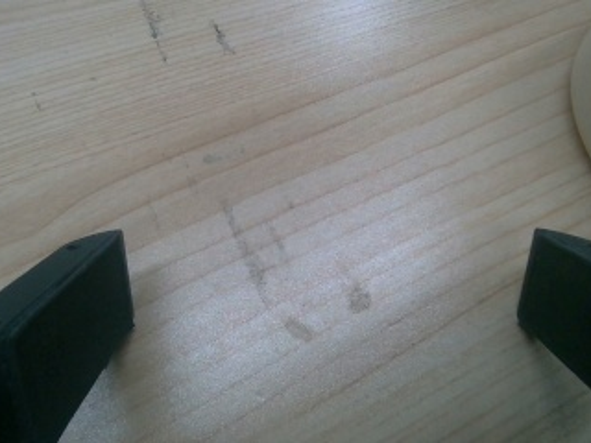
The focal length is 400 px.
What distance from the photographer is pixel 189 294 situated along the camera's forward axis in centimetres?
10.6

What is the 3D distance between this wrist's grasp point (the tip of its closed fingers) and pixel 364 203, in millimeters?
20

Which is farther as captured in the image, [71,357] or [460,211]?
[460,211]

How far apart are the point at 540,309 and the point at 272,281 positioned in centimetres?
6.2

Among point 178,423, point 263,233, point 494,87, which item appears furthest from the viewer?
point 494,87

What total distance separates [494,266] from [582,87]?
3.03 inches

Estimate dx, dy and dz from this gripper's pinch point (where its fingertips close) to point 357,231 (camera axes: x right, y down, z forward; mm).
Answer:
(12, -5, 2)

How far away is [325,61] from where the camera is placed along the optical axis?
0.465 feet

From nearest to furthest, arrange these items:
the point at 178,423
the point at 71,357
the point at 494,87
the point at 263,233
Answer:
the point at 71,357
the point at 178,423
the point at 263,233
the point at 494,87

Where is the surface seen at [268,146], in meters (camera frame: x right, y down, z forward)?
(-0.009, -0.023, 0.126)

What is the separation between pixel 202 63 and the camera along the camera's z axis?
13.9cm

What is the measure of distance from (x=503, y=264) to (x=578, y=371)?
0.130 feet

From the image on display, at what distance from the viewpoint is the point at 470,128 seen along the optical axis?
133 millimetres

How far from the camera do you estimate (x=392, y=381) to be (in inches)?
3.90

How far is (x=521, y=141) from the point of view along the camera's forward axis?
0.13m

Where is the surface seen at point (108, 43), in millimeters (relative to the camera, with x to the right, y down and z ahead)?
(-67, -64, 141)

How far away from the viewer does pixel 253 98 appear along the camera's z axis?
0.13 metres

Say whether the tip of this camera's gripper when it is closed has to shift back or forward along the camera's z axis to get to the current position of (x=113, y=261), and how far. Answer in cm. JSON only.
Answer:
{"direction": "back", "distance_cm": 3.6}

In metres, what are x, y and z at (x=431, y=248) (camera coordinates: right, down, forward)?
(0.038, 0.008, 0.114)

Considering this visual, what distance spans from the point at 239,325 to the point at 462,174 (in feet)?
0.27

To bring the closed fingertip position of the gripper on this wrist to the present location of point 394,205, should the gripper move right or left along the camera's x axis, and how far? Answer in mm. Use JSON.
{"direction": "right", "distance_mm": 23}

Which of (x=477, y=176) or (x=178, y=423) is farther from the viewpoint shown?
(x=477, y=176)

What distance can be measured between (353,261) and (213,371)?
4.7cm

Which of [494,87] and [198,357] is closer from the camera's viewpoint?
[198,357]

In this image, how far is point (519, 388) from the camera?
0.10 meters

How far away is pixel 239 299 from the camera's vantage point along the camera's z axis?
0.347ft

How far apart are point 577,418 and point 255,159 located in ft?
0.35
